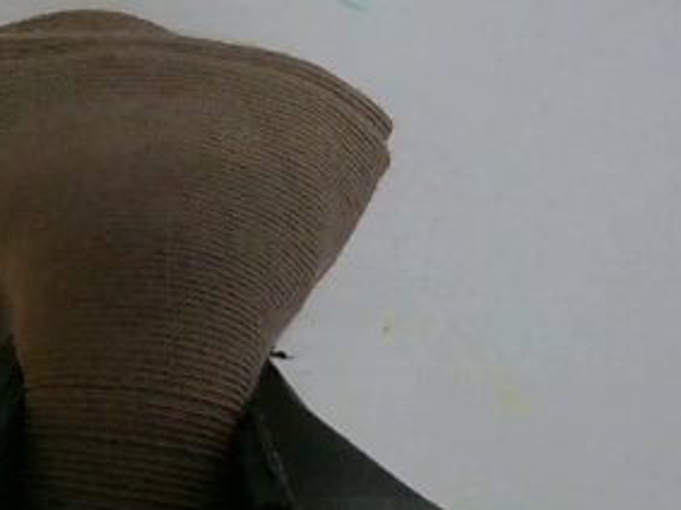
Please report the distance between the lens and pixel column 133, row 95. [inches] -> Approximately 4.8 in
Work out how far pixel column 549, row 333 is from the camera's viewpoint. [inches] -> Approximately 16.1 in
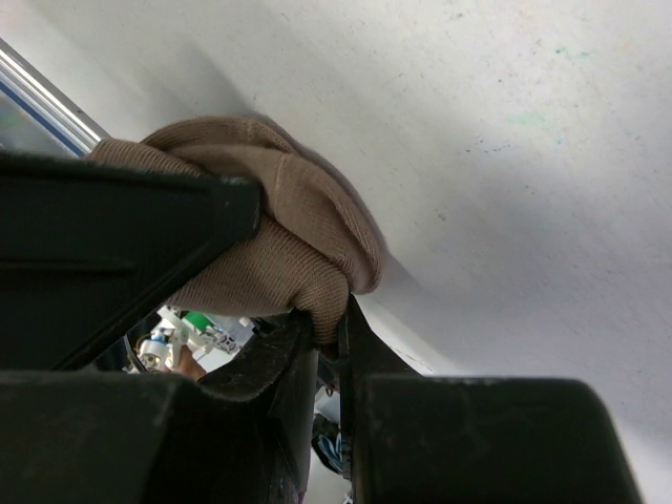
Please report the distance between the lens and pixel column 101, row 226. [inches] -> Approximately 3.6 in
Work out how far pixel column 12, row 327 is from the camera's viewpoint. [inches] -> Approximately 3.4 in
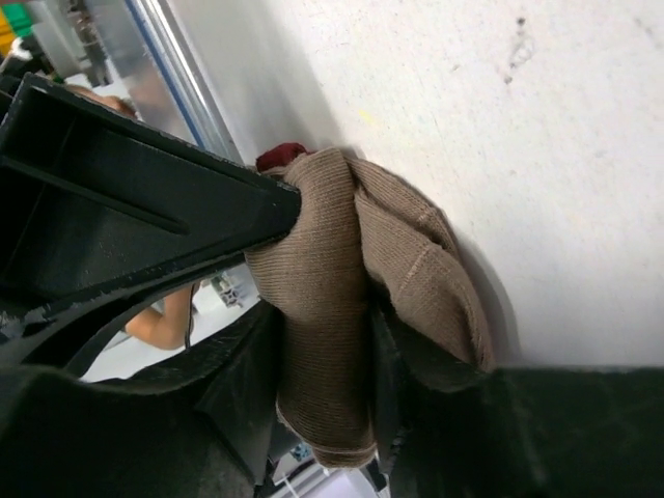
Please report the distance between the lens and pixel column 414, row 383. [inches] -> Approximately 2.5 in
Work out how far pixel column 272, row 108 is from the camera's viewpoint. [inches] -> Approximately 6.1 in
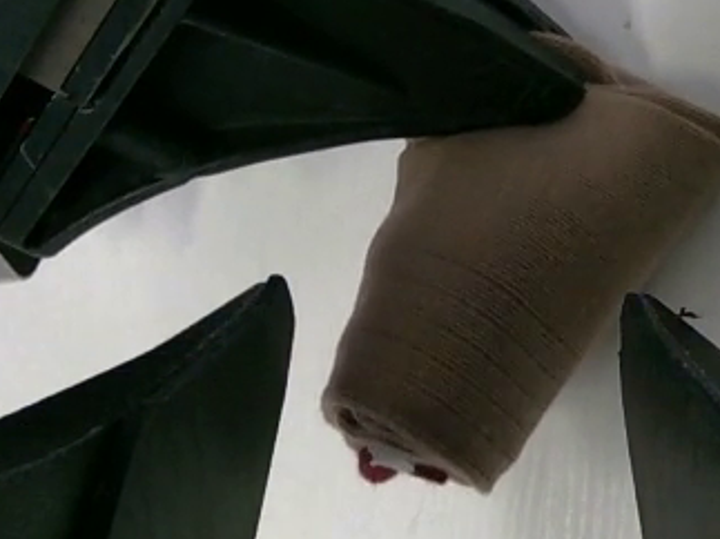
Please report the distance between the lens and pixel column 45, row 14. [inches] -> Approximately 5.5 in
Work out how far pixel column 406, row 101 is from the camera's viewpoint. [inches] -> Approximately 6.7 in
